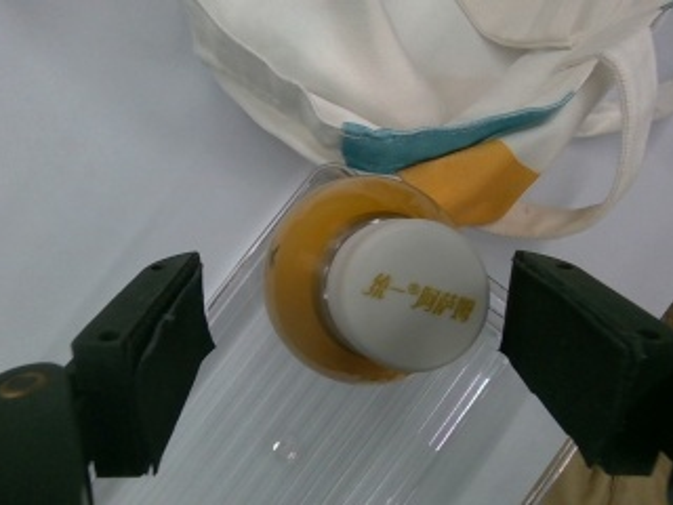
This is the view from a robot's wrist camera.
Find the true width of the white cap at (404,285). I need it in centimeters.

3.2 cm

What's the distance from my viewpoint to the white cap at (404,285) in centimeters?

8.4 cm

